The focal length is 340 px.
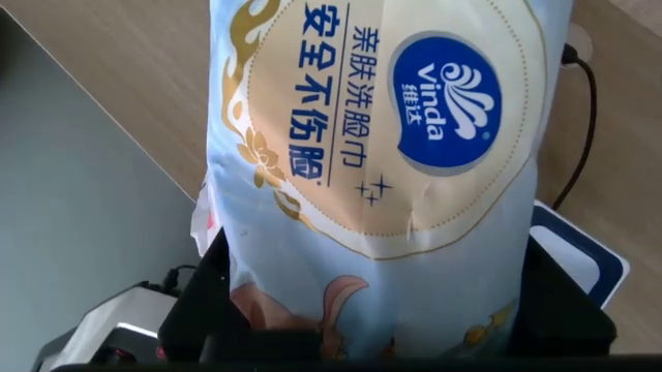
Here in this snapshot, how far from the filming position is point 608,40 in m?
0.331

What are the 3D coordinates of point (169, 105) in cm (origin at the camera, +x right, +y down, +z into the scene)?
(-15.3, -7.4, 32.1)

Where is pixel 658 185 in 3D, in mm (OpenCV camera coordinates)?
(296, 2, 303)

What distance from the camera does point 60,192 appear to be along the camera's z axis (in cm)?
95.9

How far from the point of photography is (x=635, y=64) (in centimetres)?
32.5

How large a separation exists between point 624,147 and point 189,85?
0.412 meters

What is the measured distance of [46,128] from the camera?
38.96 inches

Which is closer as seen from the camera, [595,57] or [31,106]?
[595,57]

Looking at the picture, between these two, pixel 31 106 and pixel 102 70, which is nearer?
pixel 102 70

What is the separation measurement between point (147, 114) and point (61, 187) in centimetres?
87.8

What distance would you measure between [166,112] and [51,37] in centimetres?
14.6

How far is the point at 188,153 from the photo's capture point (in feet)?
1.032

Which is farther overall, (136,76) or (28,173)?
(28,173)

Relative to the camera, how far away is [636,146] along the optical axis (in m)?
0.309

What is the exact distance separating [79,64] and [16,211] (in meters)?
0.922

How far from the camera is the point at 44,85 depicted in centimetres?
101.4

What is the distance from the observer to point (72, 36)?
13.20 inches

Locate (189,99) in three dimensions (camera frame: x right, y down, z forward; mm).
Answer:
(-134, -81, 323)

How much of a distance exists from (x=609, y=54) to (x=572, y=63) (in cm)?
3.5

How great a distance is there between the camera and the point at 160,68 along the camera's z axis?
1.076 ft

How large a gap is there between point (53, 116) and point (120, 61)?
2.986 ft
